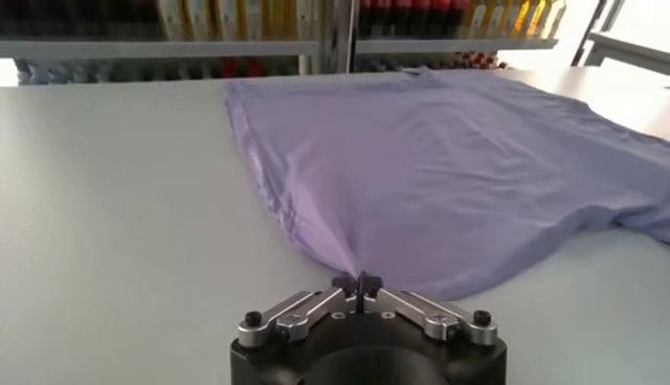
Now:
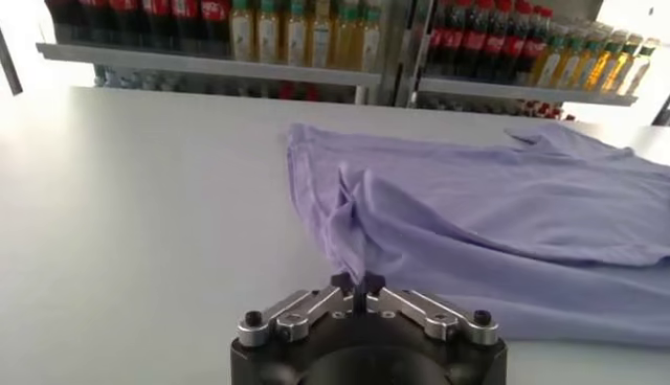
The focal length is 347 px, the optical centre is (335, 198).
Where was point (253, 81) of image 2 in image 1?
[192, 61]
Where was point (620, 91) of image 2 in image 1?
[543, 35]
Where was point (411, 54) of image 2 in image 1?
[345, 17]
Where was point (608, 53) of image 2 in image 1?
[529, 1]
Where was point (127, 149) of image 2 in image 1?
[70, 142]
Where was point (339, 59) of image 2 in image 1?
[275, 29]
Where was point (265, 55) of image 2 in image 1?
[199, 33]
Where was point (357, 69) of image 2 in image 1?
[294, 38]
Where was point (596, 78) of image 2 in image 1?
[520, 25]
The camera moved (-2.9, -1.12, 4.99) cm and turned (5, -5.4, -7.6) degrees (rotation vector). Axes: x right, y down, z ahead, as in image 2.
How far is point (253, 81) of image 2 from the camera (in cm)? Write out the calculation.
Match in image 1: (192, 61)
Lens distortion: small
Corrected for the turn = (192, 61) rotated by (-5, 5.4, 7.6) degrees = (249, 84)
Disparity in x = 249 - 253 = -4 px, too small to triangulate
Estimated depth ≈ 115.5 cm
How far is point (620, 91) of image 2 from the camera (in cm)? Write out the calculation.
Match in image 1: (543, 35)
Lens distortion: small
Corrected for the turn = (543, 35) rotated by (-5, 5.4, 7.6) degrees = (601, 93)
Disparity in x = 601 - 620 = -19 px
Pixels from centre = 601 - 335 = 266 px
Depth = (focal length * move right - pixels from centre * move ahead) / disparity = (347 * (-2.9) - 266 * 4.99) / (-19) = (-1006.3 - 1327.34) / (-19) = -2333.64 / (-19) = 122.8 cm
